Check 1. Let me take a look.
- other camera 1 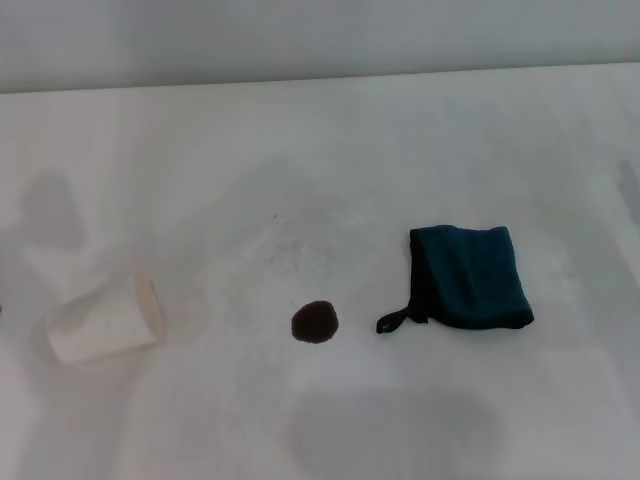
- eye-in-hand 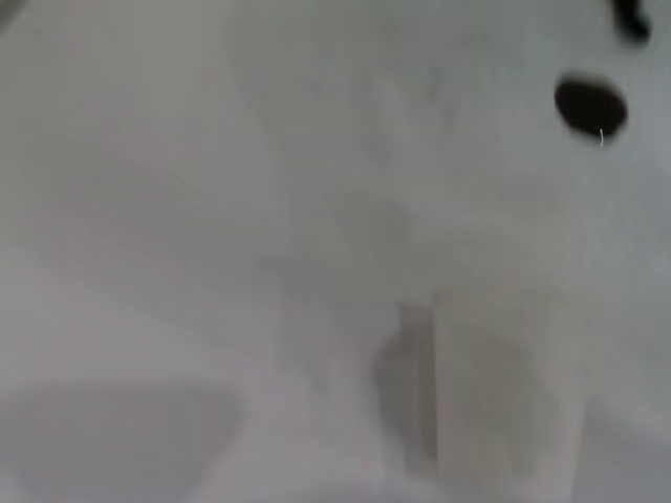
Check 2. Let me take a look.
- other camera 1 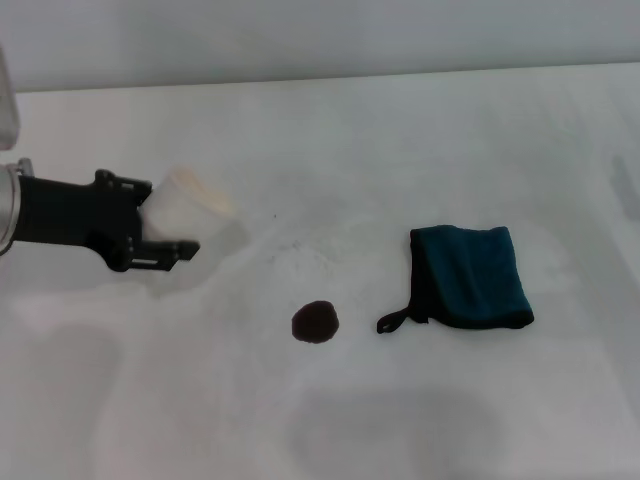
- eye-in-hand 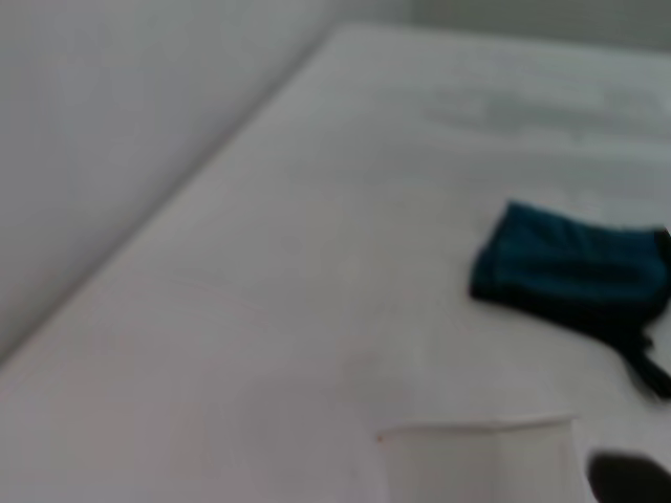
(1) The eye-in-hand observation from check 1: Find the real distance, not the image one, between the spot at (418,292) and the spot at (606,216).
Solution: 0.117 m
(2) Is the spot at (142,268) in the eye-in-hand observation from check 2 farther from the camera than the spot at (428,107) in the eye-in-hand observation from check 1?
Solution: yes
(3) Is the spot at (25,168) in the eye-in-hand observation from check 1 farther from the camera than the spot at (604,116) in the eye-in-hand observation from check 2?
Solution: no
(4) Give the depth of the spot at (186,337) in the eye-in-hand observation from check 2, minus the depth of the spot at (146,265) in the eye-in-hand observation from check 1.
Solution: 0.055 m
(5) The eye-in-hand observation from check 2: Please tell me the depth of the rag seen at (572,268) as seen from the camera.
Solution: 0.422 m
